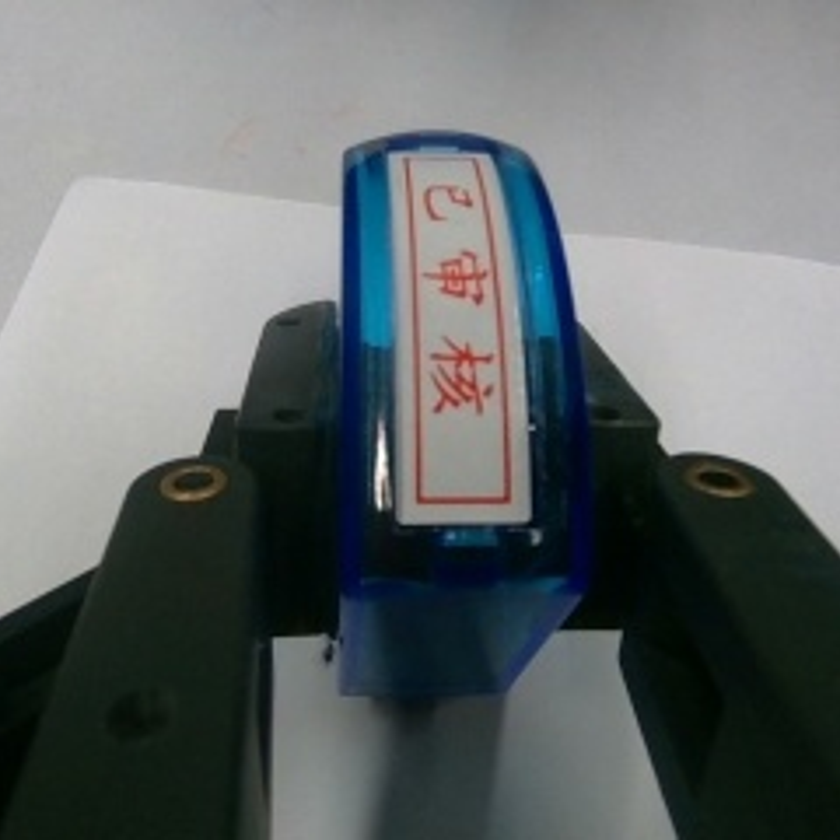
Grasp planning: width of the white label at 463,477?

1.3cm

